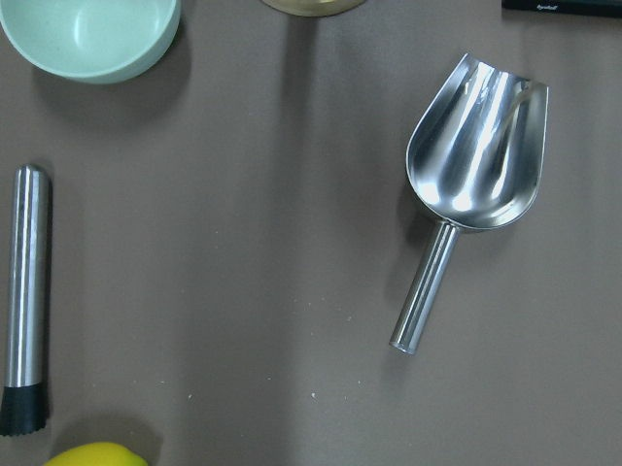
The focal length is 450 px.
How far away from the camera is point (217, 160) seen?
0.37m

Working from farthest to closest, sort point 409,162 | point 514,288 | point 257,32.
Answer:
point 257,32 → point 514,288 → point 409,162

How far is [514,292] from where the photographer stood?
35.2 cm

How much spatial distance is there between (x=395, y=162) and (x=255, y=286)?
0.495ft

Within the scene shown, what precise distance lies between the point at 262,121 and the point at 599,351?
322 millimetres

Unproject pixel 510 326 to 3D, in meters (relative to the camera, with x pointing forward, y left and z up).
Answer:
(0.350, -0.156, -0.075)

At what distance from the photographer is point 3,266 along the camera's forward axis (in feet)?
1.21

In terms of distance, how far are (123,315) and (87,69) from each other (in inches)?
7.89

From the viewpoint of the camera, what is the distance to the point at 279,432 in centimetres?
35.0

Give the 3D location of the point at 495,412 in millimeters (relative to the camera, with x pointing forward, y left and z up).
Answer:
(346, -142, -140)

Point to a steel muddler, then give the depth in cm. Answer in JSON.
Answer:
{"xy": [26, 292], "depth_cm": 35.1}

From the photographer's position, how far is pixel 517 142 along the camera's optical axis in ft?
1.10

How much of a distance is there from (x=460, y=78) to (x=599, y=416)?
0.28 metres

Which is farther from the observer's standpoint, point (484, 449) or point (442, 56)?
point (442, 56)

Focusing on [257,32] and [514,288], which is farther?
[257,32]

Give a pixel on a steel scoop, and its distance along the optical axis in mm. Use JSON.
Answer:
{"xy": [466, 175], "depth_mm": 337}

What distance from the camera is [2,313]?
0.37 m

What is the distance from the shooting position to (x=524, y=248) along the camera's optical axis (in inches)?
13.95

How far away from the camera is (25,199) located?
35.5cm
